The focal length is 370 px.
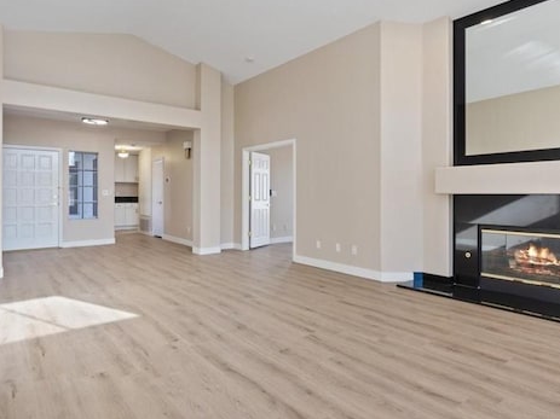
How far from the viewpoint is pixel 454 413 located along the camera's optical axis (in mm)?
1917

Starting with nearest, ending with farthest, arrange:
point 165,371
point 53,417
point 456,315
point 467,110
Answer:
point 53,417 < point 165,371 < point 456,315 < point 467,110

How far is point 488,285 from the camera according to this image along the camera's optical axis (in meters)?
4.49

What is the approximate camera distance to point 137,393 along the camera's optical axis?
7.06 feet

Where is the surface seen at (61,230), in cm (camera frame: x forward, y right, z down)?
(806, -465, 44)

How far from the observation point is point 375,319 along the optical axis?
3.45 m

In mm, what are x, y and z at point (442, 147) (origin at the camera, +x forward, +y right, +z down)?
(4848, 2115, -801)

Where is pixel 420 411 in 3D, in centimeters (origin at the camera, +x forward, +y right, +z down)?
(194, 74, 107)

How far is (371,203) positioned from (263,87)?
3440 millimetres

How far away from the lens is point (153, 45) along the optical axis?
23.2 ft

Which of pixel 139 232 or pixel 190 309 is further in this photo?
pixel 139 232

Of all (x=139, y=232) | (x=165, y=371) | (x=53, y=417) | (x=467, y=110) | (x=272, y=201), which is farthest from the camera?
(x=139, y=232)

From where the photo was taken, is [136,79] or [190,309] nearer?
[190,309]

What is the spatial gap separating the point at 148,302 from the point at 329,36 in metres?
4.52

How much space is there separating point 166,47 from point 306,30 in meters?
2.92

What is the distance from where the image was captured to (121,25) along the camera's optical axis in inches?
252

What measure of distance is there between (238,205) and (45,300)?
4303mm

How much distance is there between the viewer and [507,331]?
3127 millimetres

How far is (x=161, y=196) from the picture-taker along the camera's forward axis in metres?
9.79

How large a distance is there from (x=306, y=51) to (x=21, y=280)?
5.40 metres

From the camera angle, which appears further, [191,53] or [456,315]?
[191,53]

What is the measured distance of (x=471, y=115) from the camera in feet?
15.3

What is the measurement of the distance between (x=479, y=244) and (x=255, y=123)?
4.60 metres
